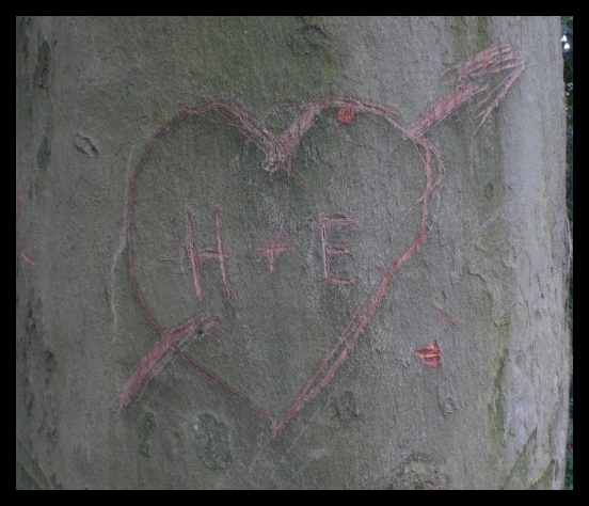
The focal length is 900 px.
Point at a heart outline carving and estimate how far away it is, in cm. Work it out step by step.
Position in the image: (283, 160)
Endpoints: (116, 407), (510, 45)
Size in the image = √((510 − 116)² + (407 − 45)²) = 535 px
True size ≈ 36.4 cm
Depth = focal length × true size / size in the image = 900 × 36.4 / 535 = 61.2 cm
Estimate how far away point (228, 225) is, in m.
0.605
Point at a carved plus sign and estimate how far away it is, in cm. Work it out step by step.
Position in the image: (272, 250)
Endpoints: (252, 257), (287, 242)
Size in the image = √((287 − 252)² + (257 − 242)²) = 38 px
True size ≈ 2.6 cm
Depth = focal length × true size / size in the image = 900 × 2.6 / 38 = 61.6 cm
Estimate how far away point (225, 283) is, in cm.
60.7
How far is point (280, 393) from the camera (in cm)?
60.3
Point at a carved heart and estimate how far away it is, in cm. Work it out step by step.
Position in the image: (282, 235)
Endpoints: (115, 401), (512, 46)
Size in the image = √((512 − 115)² + (401 − 46)²) = 533 px
True size ≈ 36.0 cm
Depth = focal length × true size / size in the image = 900 × 36.0 / 533 = 60.8 cm
